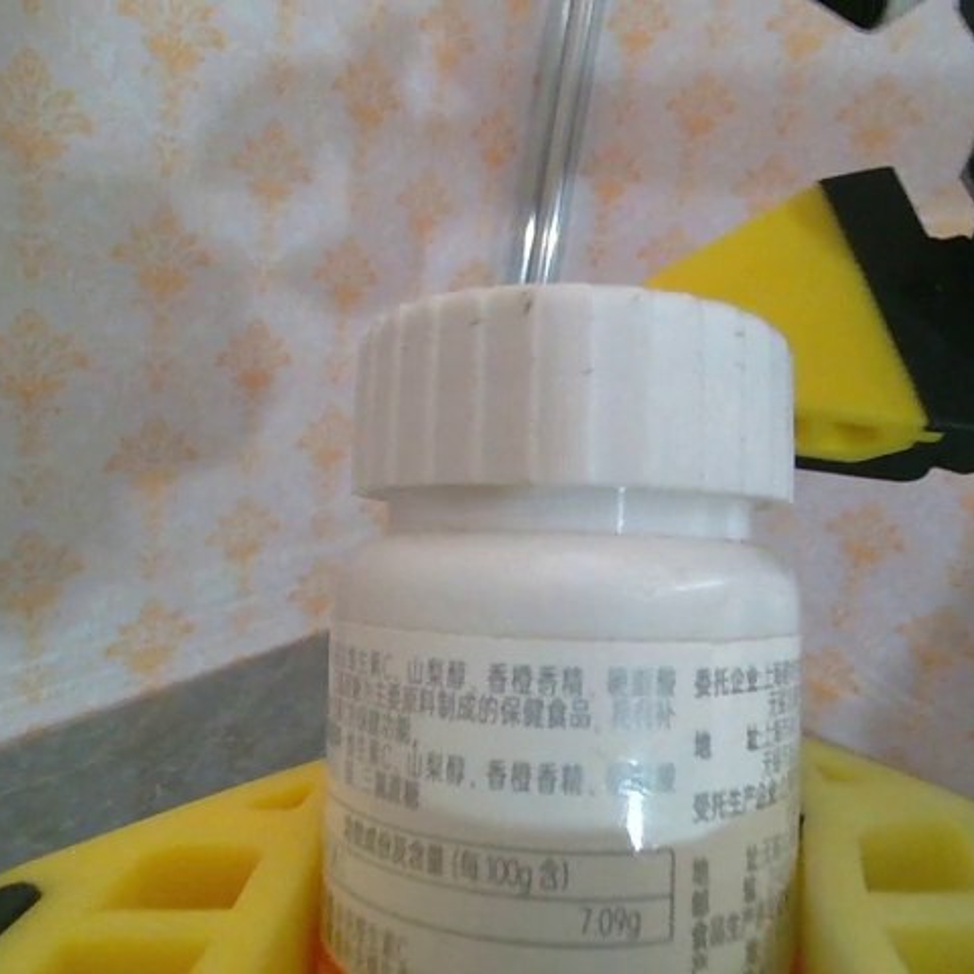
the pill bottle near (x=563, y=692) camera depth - 6 cm.
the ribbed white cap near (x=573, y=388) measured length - 4 cm.
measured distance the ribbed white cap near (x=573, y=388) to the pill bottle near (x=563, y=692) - 2 cm.
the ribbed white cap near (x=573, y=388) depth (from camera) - 6 cm.
